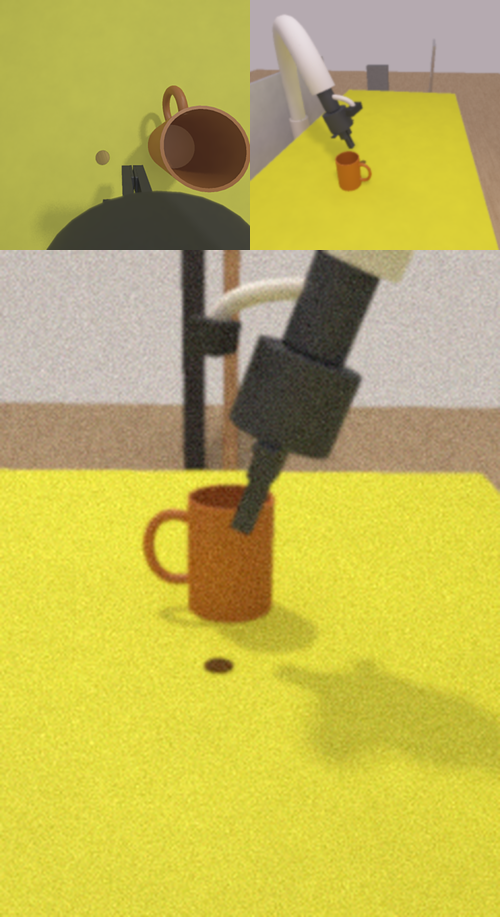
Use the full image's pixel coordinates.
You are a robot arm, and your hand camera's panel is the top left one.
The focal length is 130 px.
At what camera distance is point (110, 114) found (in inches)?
8.74

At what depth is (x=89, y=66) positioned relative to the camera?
23.7 centimetres

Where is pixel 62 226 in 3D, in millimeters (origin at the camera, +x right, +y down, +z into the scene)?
(-97, 155, 200)

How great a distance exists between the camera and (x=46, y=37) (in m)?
0.25

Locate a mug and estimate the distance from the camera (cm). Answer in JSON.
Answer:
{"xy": [199, 145], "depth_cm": 18.8}

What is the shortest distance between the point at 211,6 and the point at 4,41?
39.7cm

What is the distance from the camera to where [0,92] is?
0.24m

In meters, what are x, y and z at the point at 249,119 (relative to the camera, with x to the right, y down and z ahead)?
(0.188, -0.008, 0.208)

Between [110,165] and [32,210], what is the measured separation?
5.66 inches

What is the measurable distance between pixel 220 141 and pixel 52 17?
0.35 metres

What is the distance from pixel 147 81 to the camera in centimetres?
22.7

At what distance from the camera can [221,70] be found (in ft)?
0.73

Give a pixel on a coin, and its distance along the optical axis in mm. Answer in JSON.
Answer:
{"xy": [102, 157], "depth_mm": 210}

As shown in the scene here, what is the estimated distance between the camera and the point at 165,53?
233 millimetres

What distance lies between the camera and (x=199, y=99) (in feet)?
0.71

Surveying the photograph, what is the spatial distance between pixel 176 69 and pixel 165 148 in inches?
5.22

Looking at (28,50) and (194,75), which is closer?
(194,75)
